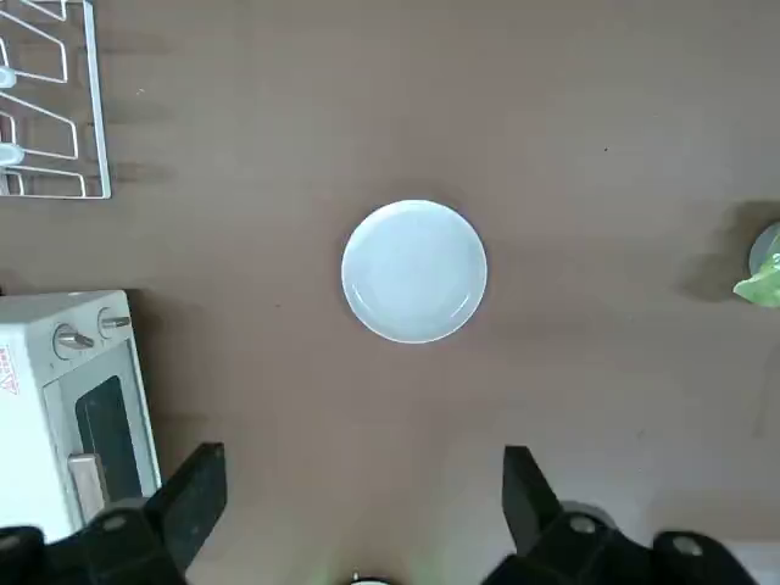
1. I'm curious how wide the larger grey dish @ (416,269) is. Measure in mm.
186
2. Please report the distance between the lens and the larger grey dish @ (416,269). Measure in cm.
61
